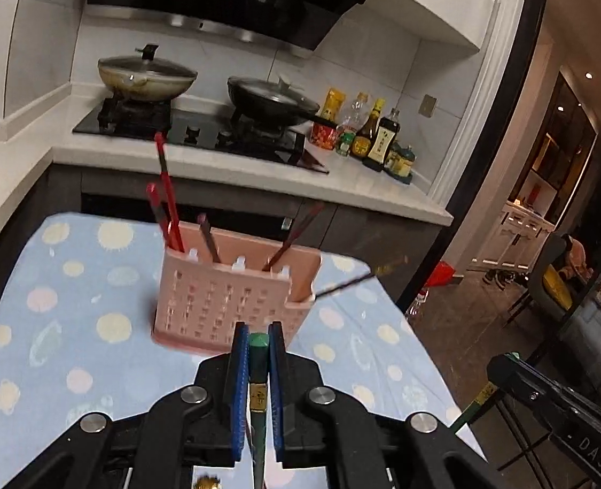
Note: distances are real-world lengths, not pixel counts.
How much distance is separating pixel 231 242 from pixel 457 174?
1.089 metres

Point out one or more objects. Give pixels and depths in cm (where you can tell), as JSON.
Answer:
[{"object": "stove", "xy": [198, 129]}, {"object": "pink perforated utensil holder", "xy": [228, 307], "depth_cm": 35.5}, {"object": "cloth-covered table", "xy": [44, 326], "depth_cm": 30.4}, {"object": "green chopstick", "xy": [258, 411]}]

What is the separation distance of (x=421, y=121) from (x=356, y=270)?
97.9 cm

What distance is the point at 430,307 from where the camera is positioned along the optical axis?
218.4 cm

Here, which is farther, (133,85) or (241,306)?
(133,85)

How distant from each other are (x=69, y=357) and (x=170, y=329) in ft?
0.434

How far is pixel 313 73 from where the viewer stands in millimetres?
1273

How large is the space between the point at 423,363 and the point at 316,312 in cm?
22.1

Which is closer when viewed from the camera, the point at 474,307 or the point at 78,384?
the point at 78,384

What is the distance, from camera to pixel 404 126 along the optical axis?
1.437 meters

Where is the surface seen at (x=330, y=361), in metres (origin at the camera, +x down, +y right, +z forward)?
(0.170, 0.047, 0.461)

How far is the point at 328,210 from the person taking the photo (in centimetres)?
97.8

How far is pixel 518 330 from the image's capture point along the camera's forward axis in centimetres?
244.3

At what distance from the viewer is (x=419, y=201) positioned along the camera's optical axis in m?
1.165

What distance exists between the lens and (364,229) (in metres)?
1.071

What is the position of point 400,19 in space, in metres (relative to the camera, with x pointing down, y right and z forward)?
(-0.956, 0.467, 1.130)

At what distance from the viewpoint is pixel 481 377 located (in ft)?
5.674

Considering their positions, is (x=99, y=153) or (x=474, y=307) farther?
(x=474, y=307)
